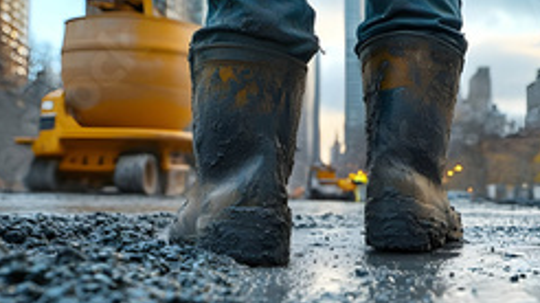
Before I do anything, I need to know how wide the work boot near 242,152 is. Give it in inches. 5.2 in
Judging from the image, how far is the boot sole near 251,236 from the work boot near 242,152 in inches? 4.9 in
Looking at this photo, what's the depth of the work boot near 242,152 in inches? 33.7 in
